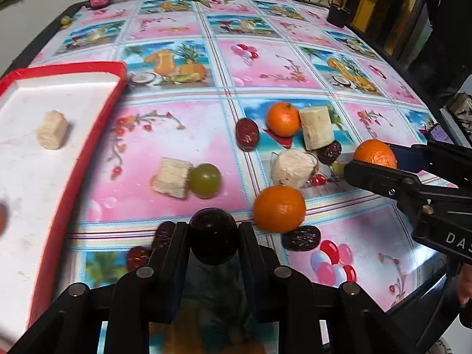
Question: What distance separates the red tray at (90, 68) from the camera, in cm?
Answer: 22.8

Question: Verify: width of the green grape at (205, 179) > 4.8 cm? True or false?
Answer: False.

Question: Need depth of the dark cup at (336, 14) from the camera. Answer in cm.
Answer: 46.4

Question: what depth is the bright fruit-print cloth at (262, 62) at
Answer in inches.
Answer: 11.6

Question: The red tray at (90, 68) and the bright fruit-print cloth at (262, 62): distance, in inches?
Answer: 9.0

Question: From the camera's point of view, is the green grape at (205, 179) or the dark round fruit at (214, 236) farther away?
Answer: green grape

